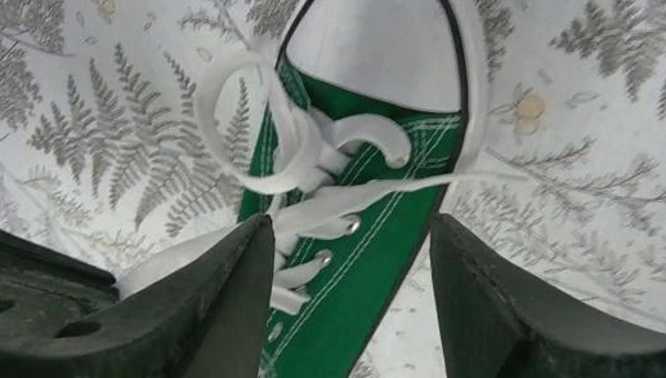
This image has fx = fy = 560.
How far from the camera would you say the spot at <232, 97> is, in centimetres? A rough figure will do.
27
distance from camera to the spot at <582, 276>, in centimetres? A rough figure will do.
24
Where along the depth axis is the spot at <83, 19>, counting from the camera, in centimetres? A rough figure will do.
29
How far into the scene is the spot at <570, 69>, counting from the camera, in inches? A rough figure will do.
9
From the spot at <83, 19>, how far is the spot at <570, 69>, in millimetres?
239
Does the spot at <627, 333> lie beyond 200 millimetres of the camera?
no
